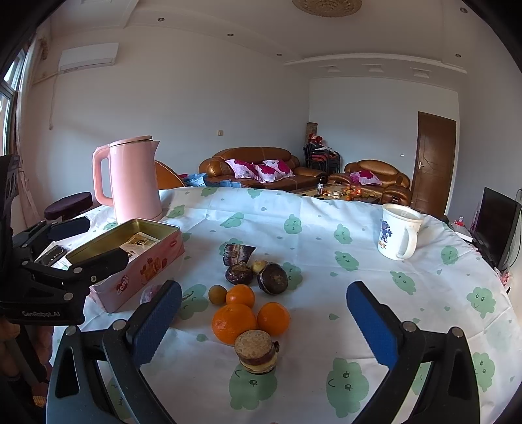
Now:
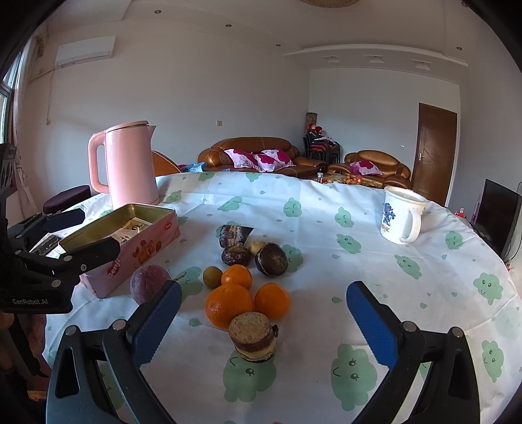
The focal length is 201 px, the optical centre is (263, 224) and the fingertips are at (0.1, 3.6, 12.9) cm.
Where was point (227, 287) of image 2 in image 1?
[232, 306]
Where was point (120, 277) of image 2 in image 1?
[128, 293]
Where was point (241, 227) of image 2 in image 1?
[244, 246]
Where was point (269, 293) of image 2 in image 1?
[271, 311]
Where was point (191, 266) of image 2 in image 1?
[197, 283]
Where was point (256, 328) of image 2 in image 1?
[259, 345]
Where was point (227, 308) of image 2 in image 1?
[233, 326]
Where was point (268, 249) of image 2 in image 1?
[269, 270]
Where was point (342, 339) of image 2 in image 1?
[337, 353]
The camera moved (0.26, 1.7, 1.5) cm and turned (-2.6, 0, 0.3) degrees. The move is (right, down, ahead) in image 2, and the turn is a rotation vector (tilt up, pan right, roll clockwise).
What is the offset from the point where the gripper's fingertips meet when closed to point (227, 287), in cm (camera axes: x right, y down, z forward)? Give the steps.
Same point in image 1: (232, 306)
Lens distortion: small
Without the rotation = (232, 306) rotated by (2.6, 0, -0.3) degrees = (233, 296)
Parallax in y = 296 − 287 = 9 px, too small to triangulate
Depth by eye ≈ 18.7 cm
Right of the camera ≈ -3.5 cm
Down from the camera ≈ 6.1 cm
From the fingertips = (right, down, depth) − fingertips = (-3.5, 6.1, 18.7) − (0.1, 3.6, 12.9) = (-3.6, 2.5, 5.8) cm
Would closing now pinch that exact spot? no
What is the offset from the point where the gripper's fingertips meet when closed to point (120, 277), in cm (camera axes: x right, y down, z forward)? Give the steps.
Same point in image 1: (128, 293)
Lens distortion: too large to triangulate
Depth by eye ≈ 21.5 cm
Right of the camera ≈ -19.5 cm
Down from the camera ≈ 7.2 cm
From the fingertips = (right, down, depth) − fingertips = (-19.5, 7.2, 21.5) − (0.1, 3.6, 12.9) = (-19.6, 3.6, 8.6) cm
Would closing now pinch that exact spot? no
